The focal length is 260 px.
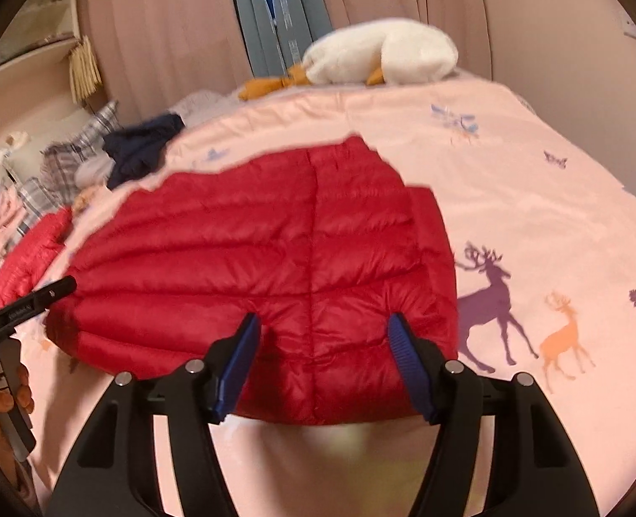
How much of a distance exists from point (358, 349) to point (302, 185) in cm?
12.3

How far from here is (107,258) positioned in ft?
0.58

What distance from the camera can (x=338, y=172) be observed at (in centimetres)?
20.7

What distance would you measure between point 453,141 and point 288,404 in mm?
430

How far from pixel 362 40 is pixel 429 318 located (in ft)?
2.53

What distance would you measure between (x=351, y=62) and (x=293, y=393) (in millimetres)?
799

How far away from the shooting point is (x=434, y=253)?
14.7 cm

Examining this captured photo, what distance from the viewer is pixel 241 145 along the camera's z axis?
570 millimetres

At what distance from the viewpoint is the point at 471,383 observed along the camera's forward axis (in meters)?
0.06

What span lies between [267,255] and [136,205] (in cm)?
19.3

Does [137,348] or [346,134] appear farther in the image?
[346,134]

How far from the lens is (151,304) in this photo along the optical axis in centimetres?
13.6

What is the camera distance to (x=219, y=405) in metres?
0.06

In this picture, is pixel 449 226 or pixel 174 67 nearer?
pixel 449 226

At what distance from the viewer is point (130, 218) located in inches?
7.92

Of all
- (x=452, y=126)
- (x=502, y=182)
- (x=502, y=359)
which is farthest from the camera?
(x=452, y=126)

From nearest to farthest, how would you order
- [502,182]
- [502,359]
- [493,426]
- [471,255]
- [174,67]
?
1. [493,426]
2. [502,359]
3. [471,255]
4. [502,182]
5. [174,67]

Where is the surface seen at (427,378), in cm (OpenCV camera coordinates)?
(3.4, 3.8, 7.0)

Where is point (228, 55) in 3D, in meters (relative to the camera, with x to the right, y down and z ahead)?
(-0.487, -1.074, 0.996)

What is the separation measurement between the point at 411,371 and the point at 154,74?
1777 mm

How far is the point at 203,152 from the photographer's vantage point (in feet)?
2.02

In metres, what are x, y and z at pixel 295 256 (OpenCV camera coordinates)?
(-0.013, -0.001, 0.149)

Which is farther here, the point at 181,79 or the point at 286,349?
the point at 181,79
